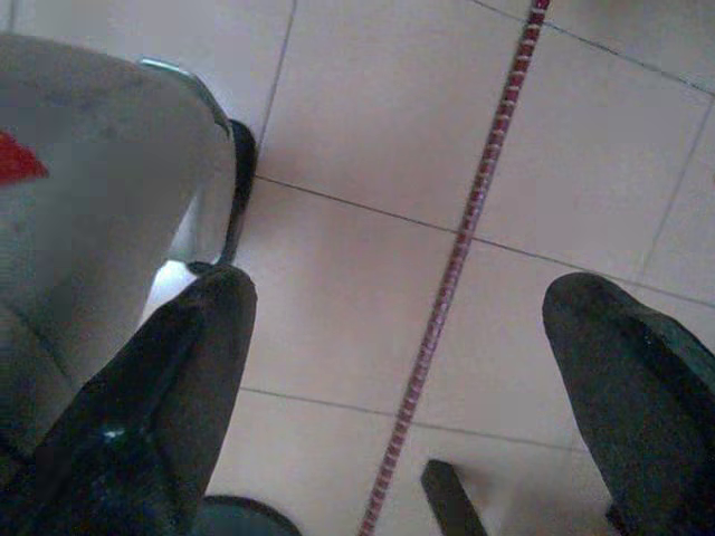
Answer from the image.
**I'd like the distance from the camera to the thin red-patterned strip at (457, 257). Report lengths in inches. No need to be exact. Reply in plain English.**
The depth of the thin red-patterned strip at (457, 257) is 25 in.

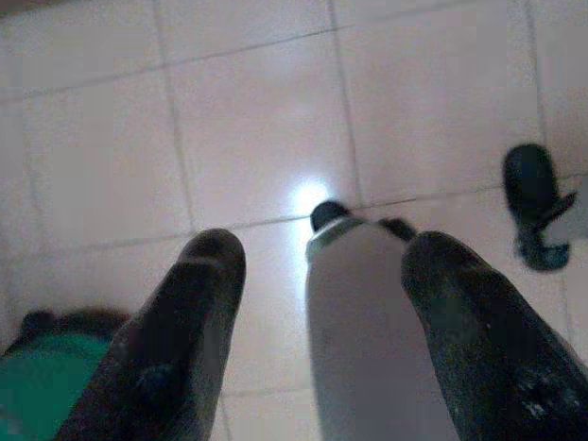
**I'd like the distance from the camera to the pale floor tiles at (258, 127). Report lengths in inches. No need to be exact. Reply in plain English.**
The depth of the pale floor tiles at (258, 127) is 25 in.

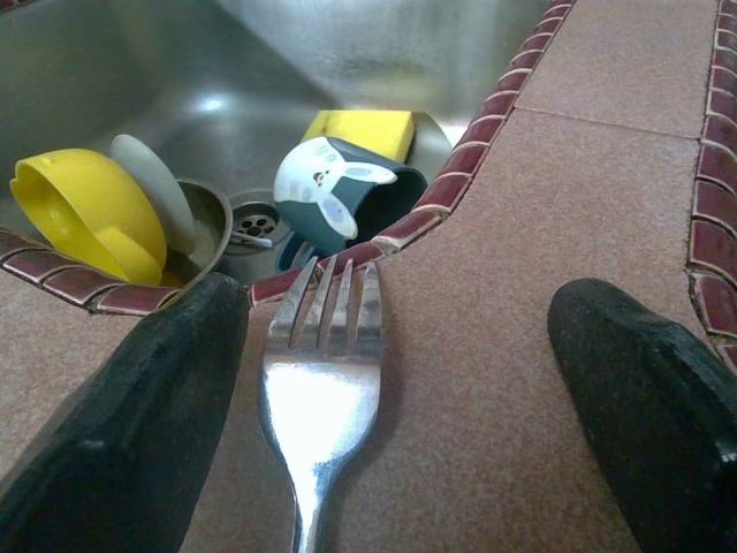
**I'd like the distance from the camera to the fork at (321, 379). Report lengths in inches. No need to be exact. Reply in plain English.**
The depth of the fork at (321, 379) is 4 in.

